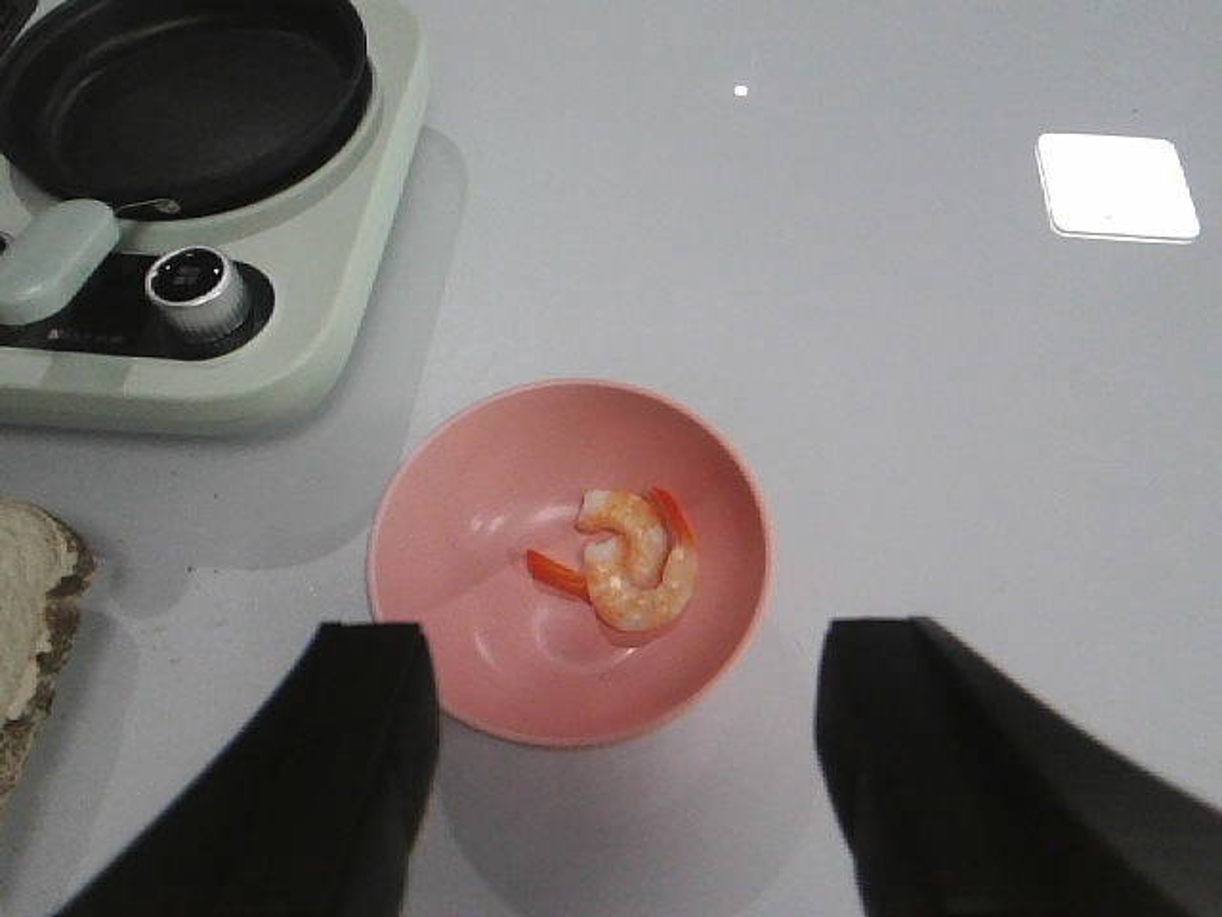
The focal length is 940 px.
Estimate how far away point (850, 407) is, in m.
0.41
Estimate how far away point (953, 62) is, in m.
0.54
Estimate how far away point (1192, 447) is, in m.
0.40
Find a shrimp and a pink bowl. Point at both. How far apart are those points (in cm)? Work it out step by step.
Shrimp: pixel (631, 606), depth ≈ 34.5 cm
Pink bowl: pixel (527, 667), depth ≈ 34.0 cm
Gap in the image plane ≈ 4.3 cm
Depth gap = 34.5 - 34.0 = 0.5 cm
Distance = √(gap in the image plane² + depth gap²) = √(4.3² + 0.5²) = 4.3 cm
